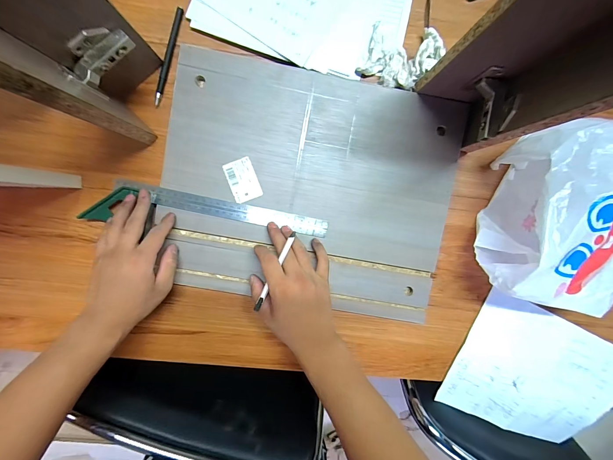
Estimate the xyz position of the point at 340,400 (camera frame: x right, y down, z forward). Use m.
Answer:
(0.038, 0.186, 0.319)

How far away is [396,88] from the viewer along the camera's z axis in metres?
0.420

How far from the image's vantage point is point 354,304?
44.4 centimetres

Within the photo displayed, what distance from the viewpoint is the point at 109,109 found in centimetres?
36.8

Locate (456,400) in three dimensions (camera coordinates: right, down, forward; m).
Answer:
(0.245, 0.277, 0.475)

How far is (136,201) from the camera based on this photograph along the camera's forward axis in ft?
1.294

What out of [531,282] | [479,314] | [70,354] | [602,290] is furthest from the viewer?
[479,314]

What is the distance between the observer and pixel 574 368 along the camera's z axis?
1.565 feet

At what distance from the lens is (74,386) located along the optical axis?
0.979 ft

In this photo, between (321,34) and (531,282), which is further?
(321,34)

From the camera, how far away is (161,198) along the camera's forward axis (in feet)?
1.354

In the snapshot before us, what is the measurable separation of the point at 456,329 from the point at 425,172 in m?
0.257

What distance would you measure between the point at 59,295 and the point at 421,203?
56.0 centimetres

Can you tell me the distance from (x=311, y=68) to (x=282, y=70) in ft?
0.139

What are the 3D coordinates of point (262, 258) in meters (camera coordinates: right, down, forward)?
(-0.055, 0.036, 0.370)

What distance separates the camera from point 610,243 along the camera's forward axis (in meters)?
0.340

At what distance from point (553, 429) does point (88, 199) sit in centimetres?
84.9

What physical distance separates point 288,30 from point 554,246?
43.3 cm

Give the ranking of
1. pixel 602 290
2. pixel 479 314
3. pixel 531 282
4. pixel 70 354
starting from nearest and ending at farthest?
1. pixel 70 354
2. pixel 531 282
3. pixel 602 290
4. pixel 479 314

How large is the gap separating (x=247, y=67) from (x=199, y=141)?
0.123 meters

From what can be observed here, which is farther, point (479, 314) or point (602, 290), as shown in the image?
point (479, 314)

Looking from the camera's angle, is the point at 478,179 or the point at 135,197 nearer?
the point at 135,197

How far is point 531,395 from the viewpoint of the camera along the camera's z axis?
1.564 ft
